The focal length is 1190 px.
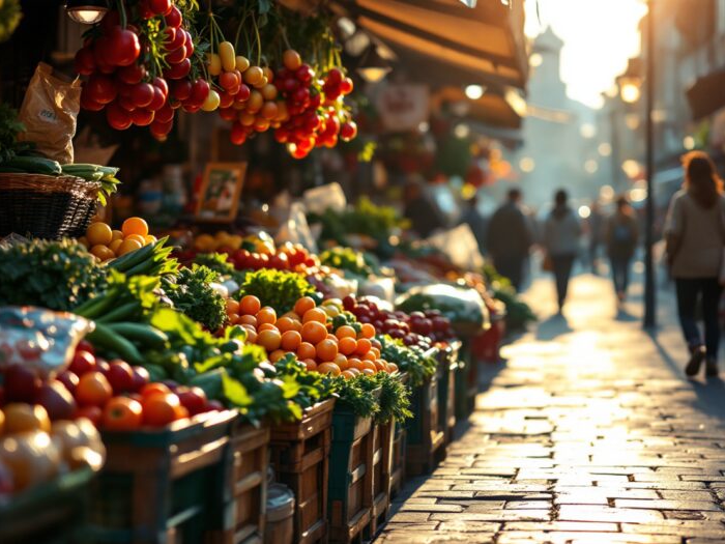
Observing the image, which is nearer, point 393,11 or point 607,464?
point 607,464

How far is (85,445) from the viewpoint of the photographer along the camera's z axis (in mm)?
3351

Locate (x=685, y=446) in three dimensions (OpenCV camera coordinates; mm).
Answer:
(2151, 1160, 7932)

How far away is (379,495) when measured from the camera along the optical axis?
243 inches

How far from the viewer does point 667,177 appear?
40915mm

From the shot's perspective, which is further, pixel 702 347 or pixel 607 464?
pixel 702 347

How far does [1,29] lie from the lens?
3956 millimetres

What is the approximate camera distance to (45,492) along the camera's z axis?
2972 mm

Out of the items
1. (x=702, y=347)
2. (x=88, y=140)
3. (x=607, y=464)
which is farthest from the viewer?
(x=702, y=347)

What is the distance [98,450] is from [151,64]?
8.77 feet

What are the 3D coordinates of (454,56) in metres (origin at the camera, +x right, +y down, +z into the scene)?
(1.02, -2.40, 13.24)

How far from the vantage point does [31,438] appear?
3198 millimetres

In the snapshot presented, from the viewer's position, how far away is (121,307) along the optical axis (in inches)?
181

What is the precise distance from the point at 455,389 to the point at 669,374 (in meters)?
3.27

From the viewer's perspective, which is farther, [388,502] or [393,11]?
[393,11]

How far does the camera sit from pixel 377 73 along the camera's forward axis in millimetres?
13094

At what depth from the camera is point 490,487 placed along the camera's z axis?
6.75 meters

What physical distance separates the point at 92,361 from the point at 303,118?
3632 millimetres

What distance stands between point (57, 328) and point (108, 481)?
663mm

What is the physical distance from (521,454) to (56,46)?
14.7 feet

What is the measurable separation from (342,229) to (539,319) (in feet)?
24.9

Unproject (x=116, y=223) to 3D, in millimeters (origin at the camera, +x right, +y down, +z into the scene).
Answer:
(-2002, -396, 9678)

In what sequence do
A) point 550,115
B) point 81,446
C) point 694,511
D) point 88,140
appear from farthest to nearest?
point 550,115, point 88,140, point 694,511, point 81,446
